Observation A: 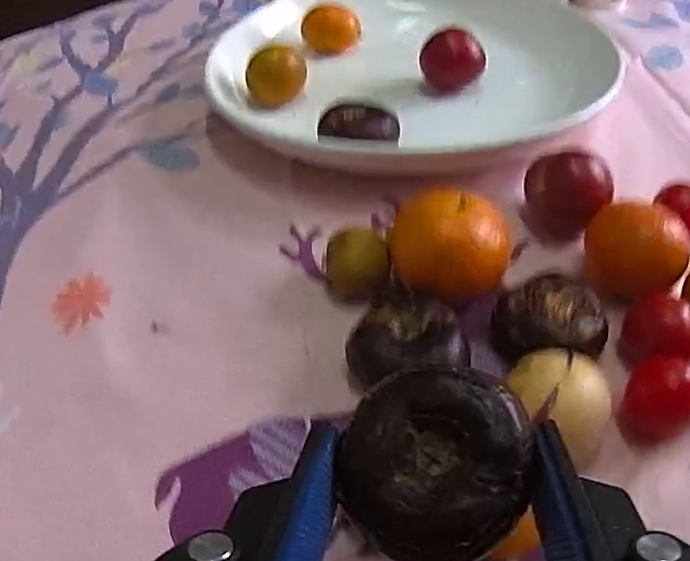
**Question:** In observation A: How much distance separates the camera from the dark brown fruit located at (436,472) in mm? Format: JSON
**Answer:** {"estimate_mm": 106}

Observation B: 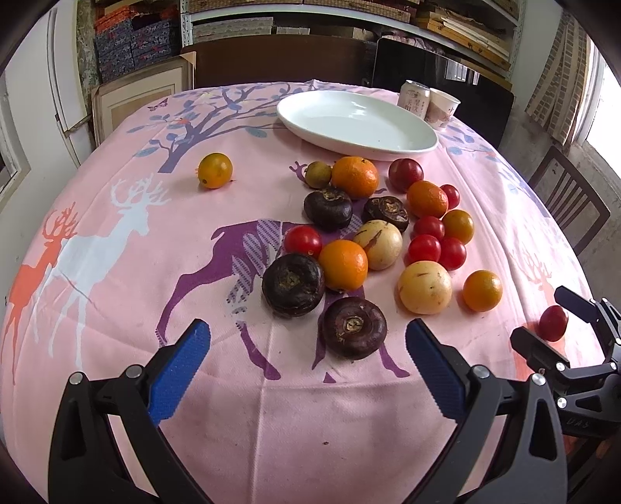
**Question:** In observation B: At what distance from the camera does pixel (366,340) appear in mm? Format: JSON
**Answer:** {"estimate_mm": 133}

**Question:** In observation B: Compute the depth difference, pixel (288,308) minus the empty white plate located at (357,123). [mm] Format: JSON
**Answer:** {"estimate_mm": -207}

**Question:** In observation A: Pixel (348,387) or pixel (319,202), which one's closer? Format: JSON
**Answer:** {"estimate": "pixel (348,387)"}

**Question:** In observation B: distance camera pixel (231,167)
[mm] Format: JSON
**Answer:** {"estimate_mm": 228}

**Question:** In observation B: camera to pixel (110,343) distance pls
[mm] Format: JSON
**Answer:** {"estimate_mm": 127}

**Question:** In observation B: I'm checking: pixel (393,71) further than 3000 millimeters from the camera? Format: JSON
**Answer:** {"estimate": false}

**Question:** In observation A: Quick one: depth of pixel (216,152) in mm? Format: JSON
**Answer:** {"estimate_mm": 327}

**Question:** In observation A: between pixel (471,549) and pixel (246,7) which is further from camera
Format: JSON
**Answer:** {"estimate": "pixel (246,7)"}

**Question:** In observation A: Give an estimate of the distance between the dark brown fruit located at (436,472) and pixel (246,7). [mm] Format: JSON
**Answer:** {"estimate_mm": 472}

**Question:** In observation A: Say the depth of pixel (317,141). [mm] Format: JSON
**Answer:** {"estimate_mm": 262}

